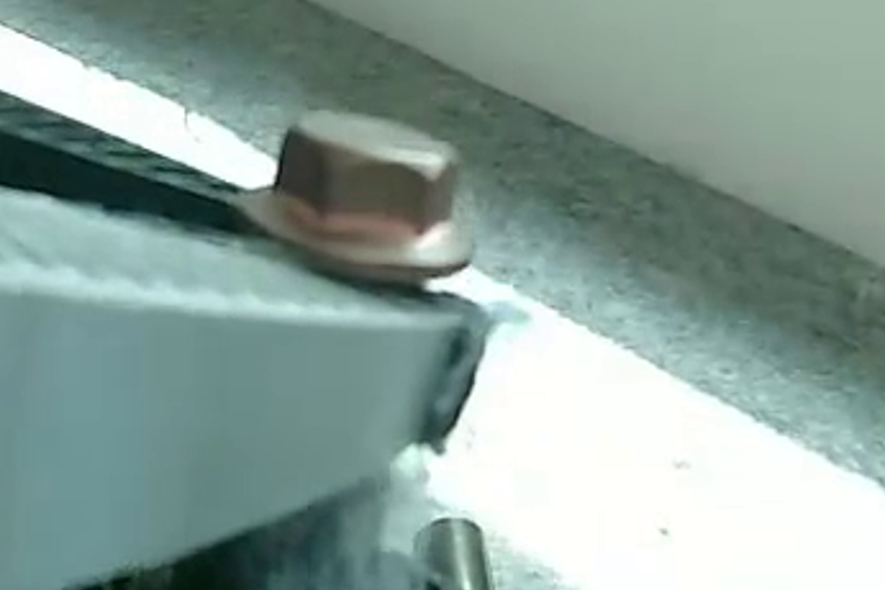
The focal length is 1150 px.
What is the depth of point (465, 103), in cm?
50.3
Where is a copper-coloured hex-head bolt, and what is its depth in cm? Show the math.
Position in the image: (362, 198)
Opposite edges: (275, 178), (458, 218)
Apparent span = sqrt((458 - 275)^2 + (218 - 178)^2) = 187 px
Actual span ≈ 1.6 cm
Depth = focal length * actual span / apparent span = 1150 * 1.6 / 187 = 9.8 cm
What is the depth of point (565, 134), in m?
0.496
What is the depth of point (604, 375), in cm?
36.1
